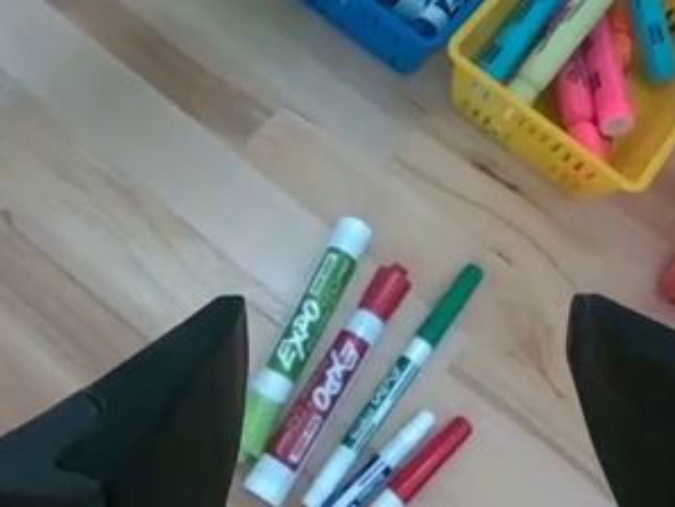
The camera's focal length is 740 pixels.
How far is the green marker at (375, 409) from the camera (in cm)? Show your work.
True span ≈ 13.5 cm
Edges: (308, 506), (477, 267)
Apparent span = √((477 − 308)² + (506 − 267)²) = 293 px
Depth = focal length × true span / apparent span = 740 × 13.5 / 293 = 34.1 cm
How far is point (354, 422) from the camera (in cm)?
33.4
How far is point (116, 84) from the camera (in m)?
0.38
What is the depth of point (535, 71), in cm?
38.3
